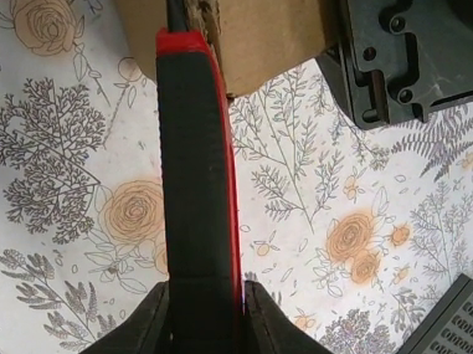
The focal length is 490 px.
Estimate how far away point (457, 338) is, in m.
0.472
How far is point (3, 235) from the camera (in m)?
0.243
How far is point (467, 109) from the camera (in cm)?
36.0
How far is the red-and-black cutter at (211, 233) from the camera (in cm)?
12.4
